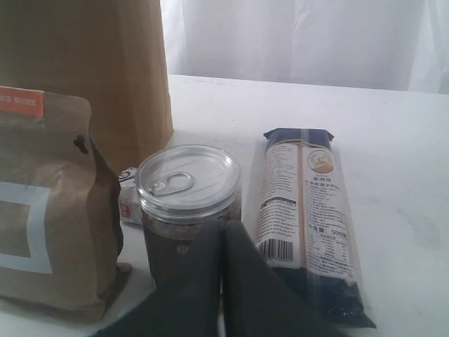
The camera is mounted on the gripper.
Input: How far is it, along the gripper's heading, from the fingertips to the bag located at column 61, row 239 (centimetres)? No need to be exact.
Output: Only counting the approach direction, the bag located at column 61, row 239 is forward of the fingertip plane by 11 centimetres.
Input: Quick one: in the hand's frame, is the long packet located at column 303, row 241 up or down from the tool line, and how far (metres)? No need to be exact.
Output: The gripper's vertical error to the long packet located at column 303, row 241, expressed in its own frame, is 0.12 metres down.
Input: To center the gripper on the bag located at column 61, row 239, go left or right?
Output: With the gripper as reference, the bag located at column 61, row 239 sits to the left.
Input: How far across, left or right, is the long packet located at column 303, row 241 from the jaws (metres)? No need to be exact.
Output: For the fingers to line up with the long packet located at column 303, row 241, the hand should shift 0.08 metres right.
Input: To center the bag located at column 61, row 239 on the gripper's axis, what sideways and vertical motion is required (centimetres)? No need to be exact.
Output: Aligning the claw with the bag located at column 61, row 239 in the gripper's own frame takes 11 centimetres left and 7 centimetres down.
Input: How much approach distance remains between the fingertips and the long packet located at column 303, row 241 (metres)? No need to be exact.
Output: In the gripper's forward direction, the gap from the tips to the long packet located at column 303, row 241 measures 0.17 metres.
